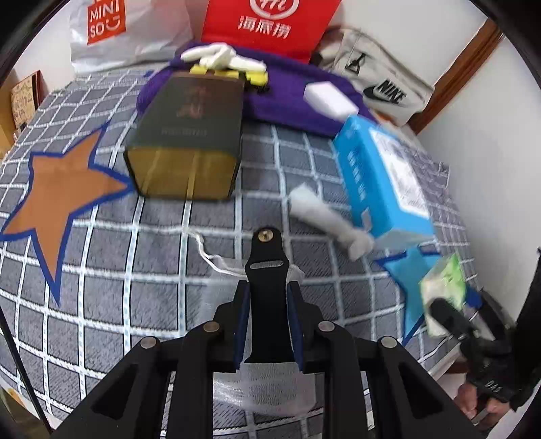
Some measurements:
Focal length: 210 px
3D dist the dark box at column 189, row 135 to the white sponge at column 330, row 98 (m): 0.250
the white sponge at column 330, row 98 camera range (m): 0.257
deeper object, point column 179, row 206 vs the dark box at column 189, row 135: point column 179, row 206
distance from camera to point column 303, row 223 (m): 0.190
